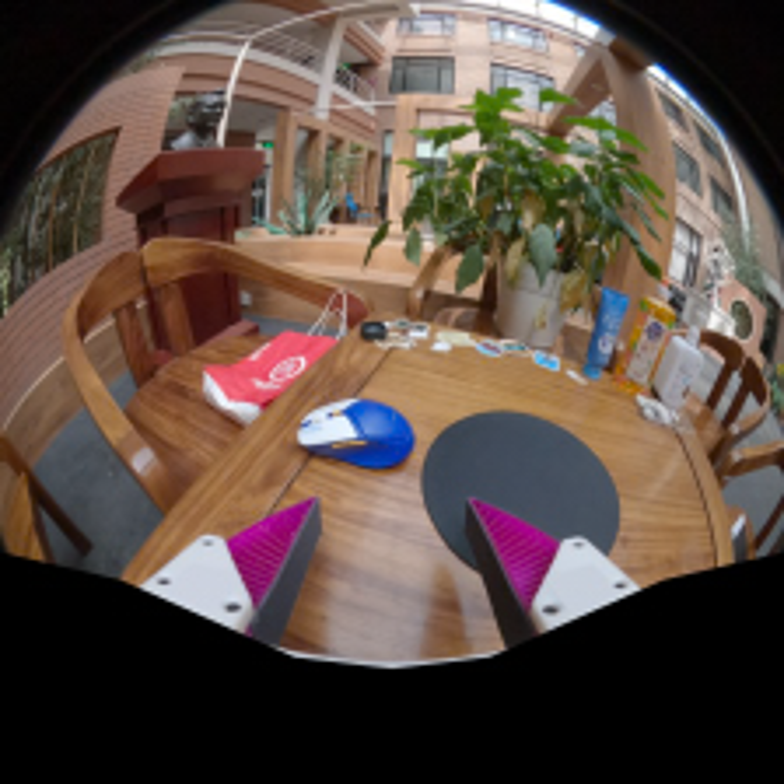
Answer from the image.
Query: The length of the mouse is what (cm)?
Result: 10.2
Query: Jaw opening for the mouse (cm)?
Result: 5.4
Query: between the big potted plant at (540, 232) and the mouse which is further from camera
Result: big potted plant
